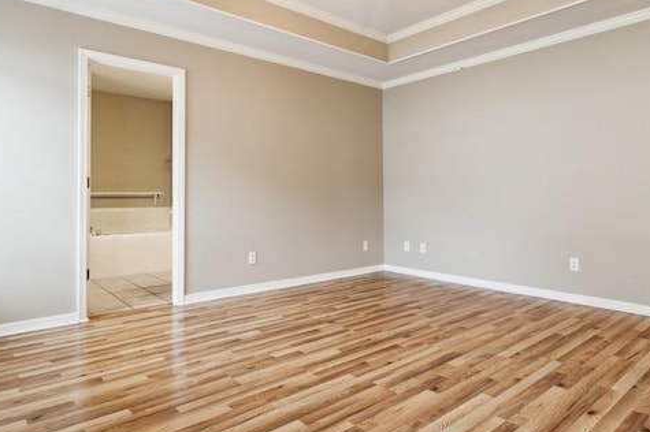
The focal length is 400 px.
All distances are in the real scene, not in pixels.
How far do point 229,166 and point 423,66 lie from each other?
2.67 meters

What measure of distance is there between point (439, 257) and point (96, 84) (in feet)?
18.0

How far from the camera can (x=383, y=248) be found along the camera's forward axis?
573 cm

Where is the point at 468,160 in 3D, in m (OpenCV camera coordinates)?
(1.69, -0.65, 4.81)

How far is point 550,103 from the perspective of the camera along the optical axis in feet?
13.5

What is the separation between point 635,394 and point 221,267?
11.0 feet

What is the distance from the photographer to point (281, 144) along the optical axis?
181 inches

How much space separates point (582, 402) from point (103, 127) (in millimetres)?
6985

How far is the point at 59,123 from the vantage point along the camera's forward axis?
3.17m

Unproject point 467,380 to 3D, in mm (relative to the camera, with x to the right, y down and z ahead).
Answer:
(795, 927, 2294)

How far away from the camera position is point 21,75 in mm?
2982

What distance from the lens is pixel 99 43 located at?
3.32 meters

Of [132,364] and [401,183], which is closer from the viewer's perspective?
[132,364]

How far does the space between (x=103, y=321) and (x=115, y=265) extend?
6.96ft

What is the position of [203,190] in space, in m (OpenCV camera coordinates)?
(-1.23, -0.25, 3.98)

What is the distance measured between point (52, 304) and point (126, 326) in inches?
24.1

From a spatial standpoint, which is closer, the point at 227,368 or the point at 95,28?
the point at 227,368

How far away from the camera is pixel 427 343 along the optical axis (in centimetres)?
287

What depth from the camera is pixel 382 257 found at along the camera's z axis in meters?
5.72

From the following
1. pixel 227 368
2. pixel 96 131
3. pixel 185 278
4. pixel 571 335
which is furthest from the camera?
pixel 96 131

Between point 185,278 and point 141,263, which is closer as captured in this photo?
point 185,278

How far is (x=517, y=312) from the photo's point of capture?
12.0 ft

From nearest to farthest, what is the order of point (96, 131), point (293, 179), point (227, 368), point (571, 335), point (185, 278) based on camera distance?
point (227, 368) < point (571, 335) < point (185, 278) < point (293, 179) < point (96, 131)
